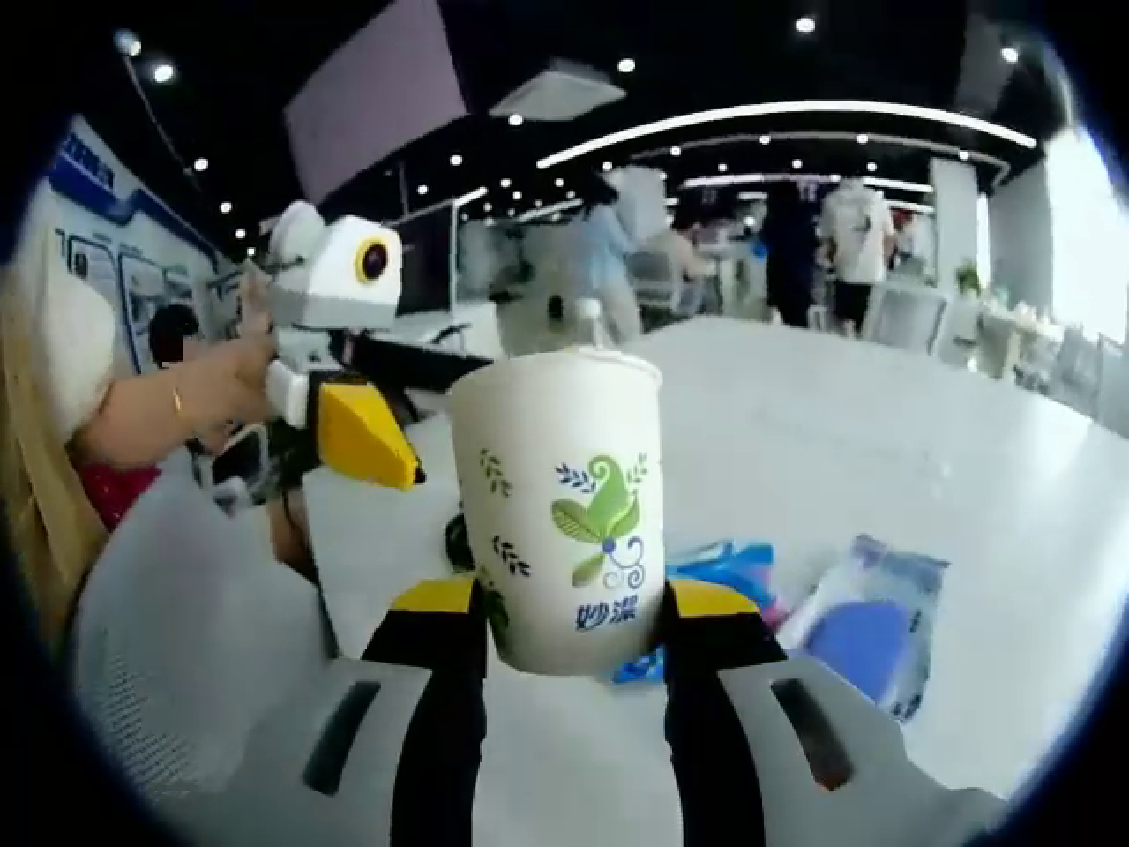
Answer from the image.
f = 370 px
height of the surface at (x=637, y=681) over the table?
It's 0 mm up.
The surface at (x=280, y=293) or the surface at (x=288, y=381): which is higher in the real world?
It's the surface at (x=280, y=293).
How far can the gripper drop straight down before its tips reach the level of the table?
The drop is 135 mm.
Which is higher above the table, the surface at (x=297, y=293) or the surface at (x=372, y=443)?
The surface at (x=297, y=293) is higher.
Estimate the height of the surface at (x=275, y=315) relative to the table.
Its height is 245 mm.
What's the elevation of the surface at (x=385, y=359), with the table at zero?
It's 201 mm up.
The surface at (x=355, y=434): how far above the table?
It's 196 mm up.
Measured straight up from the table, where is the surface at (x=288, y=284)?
It's 259 mm up.
